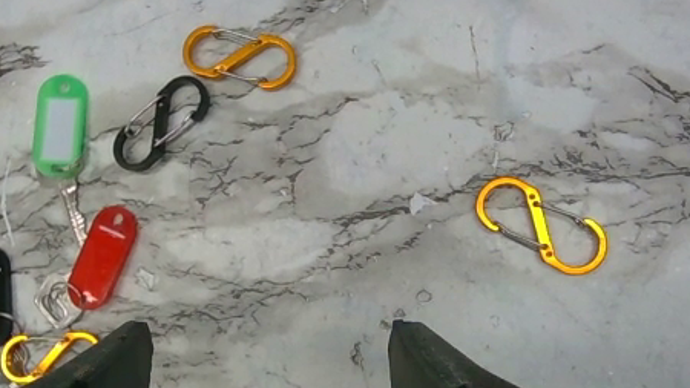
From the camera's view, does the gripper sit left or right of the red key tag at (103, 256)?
right
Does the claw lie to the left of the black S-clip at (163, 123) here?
nope
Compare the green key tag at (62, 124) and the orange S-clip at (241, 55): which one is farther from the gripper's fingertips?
the green key tag
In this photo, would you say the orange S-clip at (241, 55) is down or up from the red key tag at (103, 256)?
up
